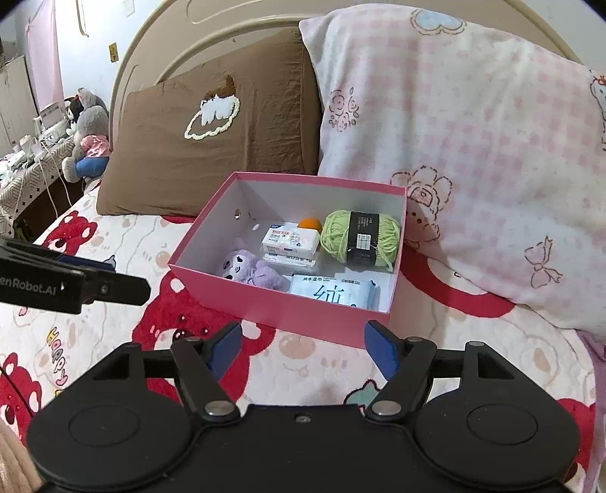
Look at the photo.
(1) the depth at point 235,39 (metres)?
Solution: 0.439 m or so.
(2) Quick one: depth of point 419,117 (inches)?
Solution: It's roughly 12.5 in from the lens.
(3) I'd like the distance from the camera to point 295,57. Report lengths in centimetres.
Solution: Estimated at 37.5 cm.
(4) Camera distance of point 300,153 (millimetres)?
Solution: That's 446 mm.
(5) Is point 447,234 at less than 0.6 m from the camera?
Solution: Yes
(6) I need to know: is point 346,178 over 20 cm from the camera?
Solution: Yes
